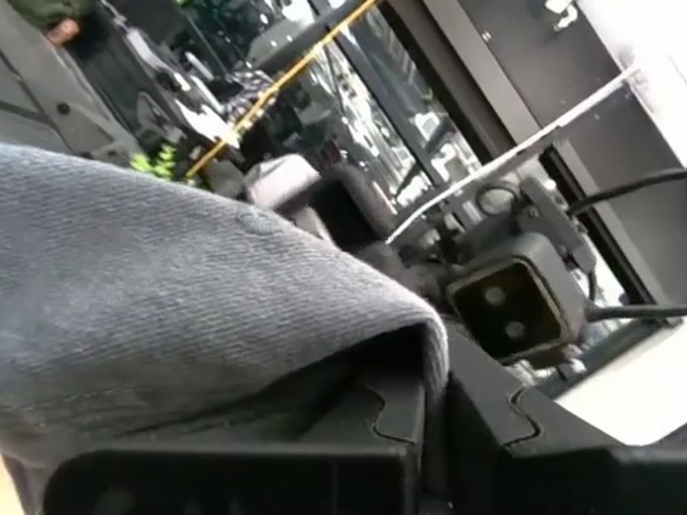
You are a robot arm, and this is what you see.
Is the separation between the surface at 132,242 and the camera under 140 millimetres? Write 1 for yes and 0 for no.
1
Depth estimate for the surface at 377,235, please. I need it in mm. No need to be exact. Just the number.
211
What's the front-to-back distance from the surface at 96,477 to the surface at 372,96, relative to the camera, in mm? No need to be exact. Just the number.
3509
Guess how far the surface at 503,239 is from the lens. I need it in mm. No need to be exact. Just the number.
274
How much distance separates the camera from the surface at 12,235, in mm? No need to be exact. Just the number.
91
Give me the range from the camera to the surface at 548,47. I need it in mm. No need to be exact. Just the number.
3252
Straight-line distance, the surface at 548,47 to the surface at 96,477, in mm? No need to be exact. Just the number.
3860
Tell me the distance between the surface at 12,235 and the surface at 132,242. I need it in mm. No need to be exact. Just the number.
23
